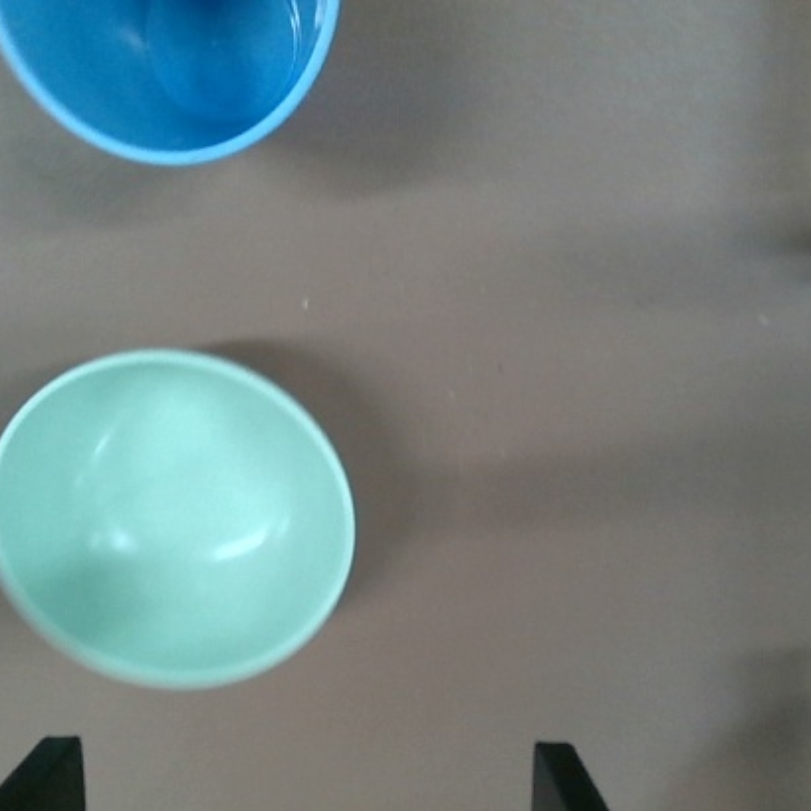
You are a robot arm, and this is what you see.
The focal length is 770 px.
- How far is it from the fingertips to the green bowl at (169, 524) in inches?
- 7.6 inches
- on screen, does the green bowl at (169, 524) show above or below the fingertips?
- above
